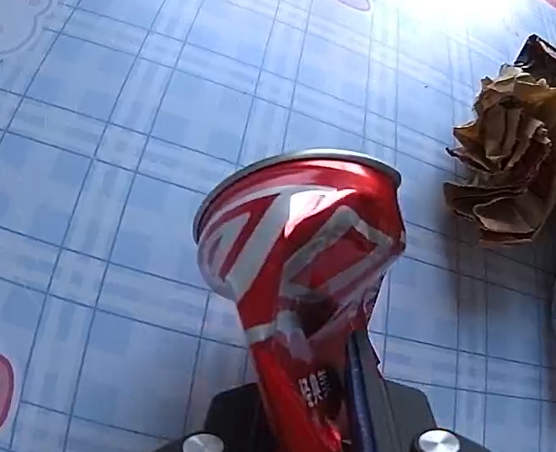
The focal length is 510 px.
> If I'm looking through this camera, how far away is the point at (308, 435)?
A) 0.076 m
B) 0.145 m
A
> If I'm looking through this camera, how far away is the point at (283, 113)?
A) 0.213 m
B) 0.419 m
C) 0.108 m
A
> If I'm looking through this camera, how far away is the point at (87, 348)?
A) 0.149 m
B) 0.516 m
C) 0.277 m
A
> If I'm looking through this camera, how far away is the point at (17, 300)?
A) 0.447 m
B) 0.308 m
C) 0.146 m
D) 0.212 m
C
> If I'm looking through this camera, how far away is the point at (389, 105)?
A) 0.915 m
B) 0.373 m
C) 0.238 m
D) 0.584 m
C
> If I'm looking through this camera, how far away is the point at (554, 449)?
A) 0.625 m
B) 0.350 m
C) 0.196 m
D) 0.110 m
C
